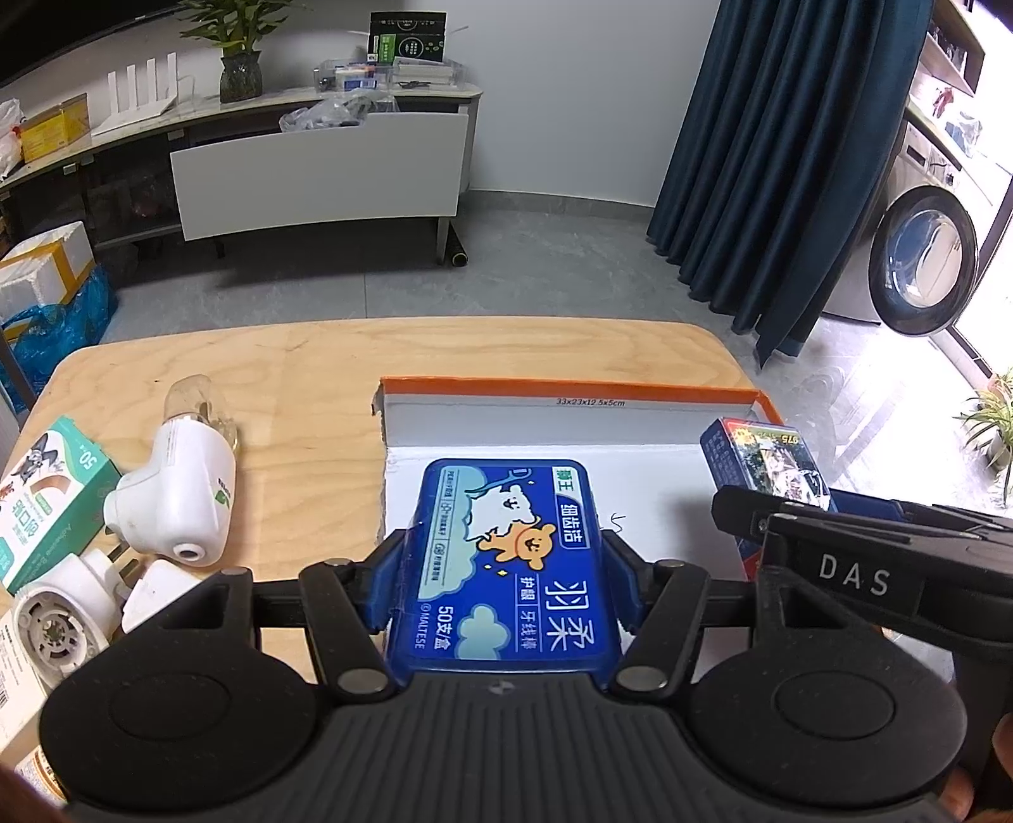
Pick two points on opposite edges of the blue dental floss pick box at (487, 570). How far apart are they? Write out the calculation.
Physical size ≈ 5.6 cm
Edge pixels: (401, 569), (604, 573)
Size in pixels = sqrt((604 - 401)^2 + (573 - 569)^2) = 203 px
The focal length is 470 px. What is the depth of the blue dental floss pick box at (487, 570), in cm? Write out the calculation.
Depth = focal length * physical size / size in pixels = 470 * 5.6 / 203 = 13.0 cm
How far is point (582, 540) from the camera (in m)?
0.13
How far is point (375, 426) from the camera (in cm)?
26.8
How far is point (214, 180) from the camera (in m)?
0.70
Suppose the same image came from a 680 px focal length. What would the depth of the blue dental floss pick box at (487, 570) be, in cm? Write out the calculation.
Depth = focal length * physical size / size in pixels = 680 * 5.6 / 203 = 18.8 cm
